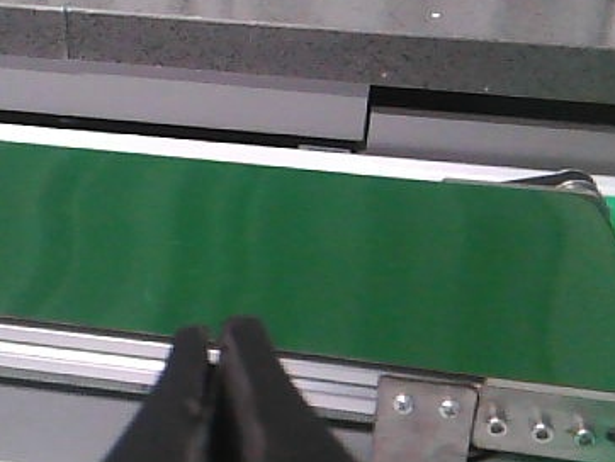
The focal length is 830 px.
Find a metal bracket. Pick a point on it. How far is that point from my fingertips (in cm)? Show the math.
Where the fingertips would meet: pixel (231, 388), depth: about 11.7 cm
Metal bracket: pixel (428, 433), depth: about 29.8 cm
Ahead = object depth - fingertip depth = 29.8 - 11.7 = 18.1 cm
Right of the fingertips: about 7.4 cm
Down from the fingertips: about 6.6 cm
Straight-line distance = sqrt(ahead^2 + right^2 + down^2) = sqrt(18.1^2 + 7.4^2 + 6.6^2) = 20.6 cm
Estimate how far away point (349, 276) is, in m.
0.34
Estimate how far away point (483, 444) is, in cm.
29.3
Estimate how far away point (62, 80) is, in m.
0.63
